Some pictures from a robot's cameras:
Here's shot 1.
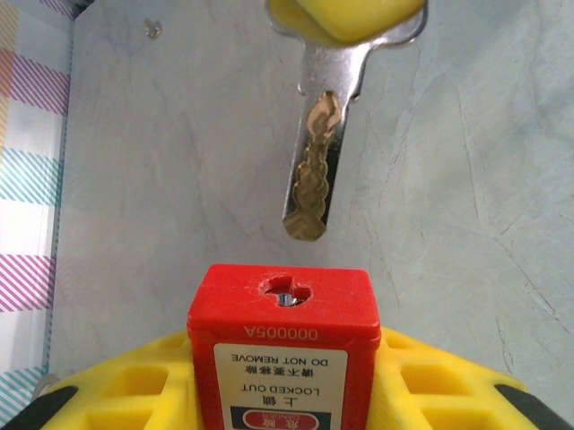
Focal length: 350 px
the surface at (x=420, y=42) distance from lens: 28.1 cm
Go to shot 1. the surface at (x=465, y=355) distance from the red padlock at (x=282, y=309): 21.7 cm
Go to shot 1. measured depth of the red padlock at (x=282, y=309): 6.9 cm
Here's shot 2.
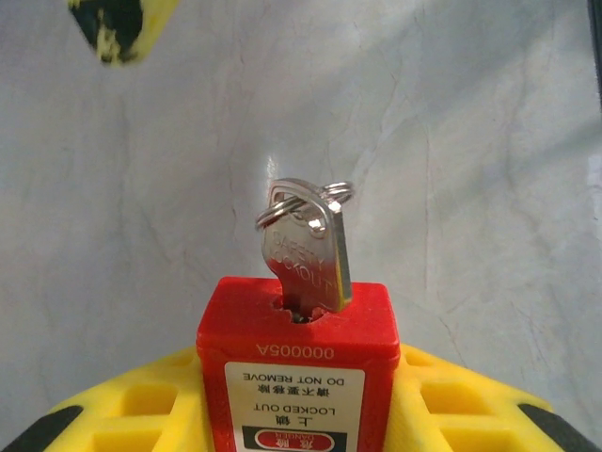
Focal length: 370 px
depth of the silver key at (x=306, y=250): 7.0 cm
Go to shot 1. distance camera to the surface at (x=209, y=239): 38.1 cm
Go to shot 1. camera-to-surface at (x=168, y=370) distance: 6.9 cm
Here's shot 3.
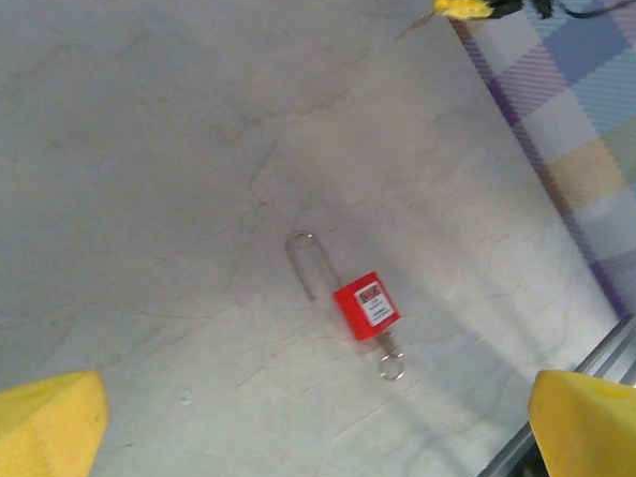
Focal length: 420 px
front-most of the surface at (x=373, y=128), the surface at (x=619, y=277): the surface at (x=373, y=128)
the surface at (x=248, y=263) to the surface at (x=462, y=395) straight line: 23.1 cm
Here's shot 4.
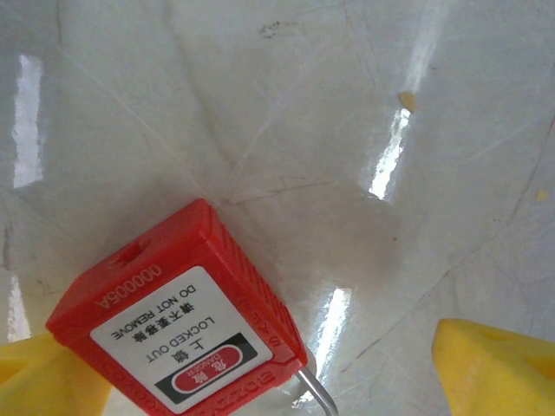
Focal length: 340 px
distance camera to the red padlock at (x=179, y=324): 7.1 cm
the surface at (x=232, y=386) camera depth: 7.9 cm
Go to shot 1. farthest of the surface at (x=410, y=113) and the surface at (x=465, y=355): the surface at (x=410, y=113)
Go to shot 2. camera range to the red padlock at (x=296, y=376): 6.9 cm
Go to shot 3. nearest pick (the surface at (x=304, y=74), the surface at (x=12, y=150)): the surface at (x=12, y=150)
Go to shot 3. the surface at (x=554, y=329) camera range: 50.1 cm
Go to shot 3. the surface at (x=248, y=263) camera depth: 31.9 cm
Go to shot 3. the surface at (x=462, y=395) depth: 38.3 cm
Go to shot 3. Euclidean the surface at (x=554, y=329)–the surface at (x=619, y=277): 24.0 cm
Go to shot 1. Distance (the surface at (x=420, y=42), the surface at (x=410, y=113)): 5.9 cm
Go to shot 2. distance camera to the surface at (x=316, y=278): 6.9 cm
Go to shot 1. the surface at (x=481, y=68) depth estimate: 25.2 cm
